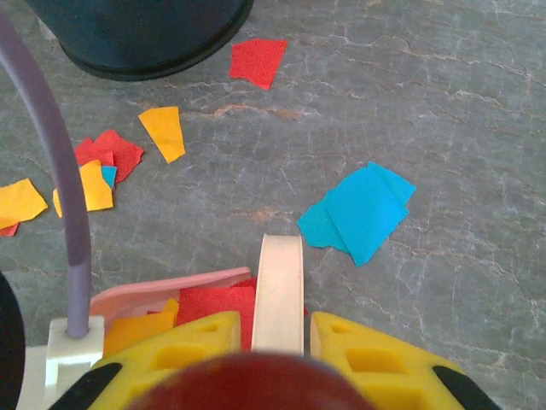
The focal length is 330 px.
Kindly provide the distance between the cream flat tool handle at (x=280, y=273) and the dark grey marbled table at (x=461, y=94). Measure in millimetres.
around 245 mm
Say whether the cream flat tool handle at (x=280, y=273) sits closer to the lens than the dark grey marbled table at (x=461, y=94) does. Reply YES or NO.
YES
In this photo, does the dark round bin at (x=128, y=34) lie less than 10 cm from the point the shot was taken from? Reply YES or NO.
NO
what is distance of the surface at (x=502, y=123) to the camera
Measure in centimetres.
around 28.3 cm
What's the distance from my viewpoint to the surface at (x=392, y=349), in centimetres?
around 7.2 cm
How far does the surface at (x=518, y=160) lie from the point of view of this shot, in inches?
around 10.6 in
